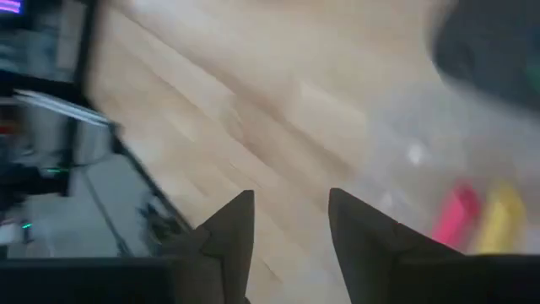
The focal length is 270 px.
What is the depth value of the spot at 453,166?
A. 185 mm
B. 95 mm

A. 185 mm

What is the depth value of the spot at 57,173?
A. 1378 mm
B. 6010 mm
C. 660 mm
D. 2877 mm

C. 660 mm

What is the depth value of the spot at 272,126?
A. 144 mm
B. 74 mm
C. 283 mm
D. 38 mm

C. 283 mm

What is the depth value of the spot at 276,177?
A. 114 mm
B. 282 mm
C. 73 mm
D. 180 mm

B. 282 mm

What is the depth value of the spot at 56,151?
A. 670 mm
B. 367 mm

A. 670 mm

